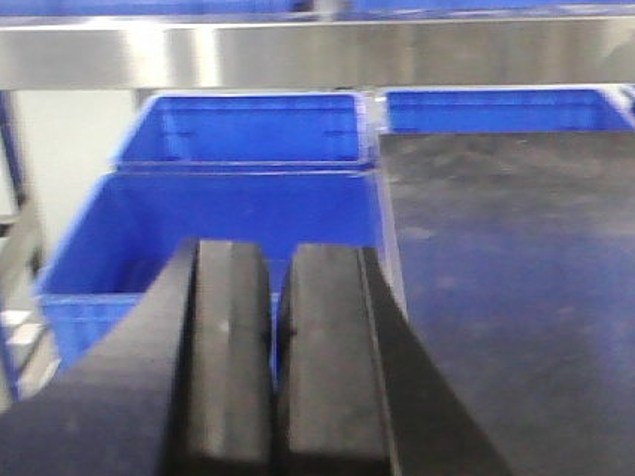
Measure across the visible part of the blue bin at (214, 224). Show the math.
Physical size ≈ 49.2 cm
Edge pixels: (36, 288), (360, 173)
Size in the image = √((360 − 36)² + (288 − 173)²) = 344 px
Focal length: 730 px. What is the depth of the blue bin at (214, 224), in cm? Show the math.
Distance = focal length × physical size ÷ size in the image = 730 × 49.2 ÷ 344 = 104.4 cm
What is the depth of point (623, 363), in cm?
38.4
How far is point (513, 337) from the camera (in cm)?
40.6
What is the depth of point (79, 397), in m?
0.075
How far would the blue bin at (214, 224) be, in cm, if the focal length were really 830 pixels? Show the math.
Distance = focal length × physical size ÷ size in the image = 830 × 49.2 ÷ 344 = 118.7 cm
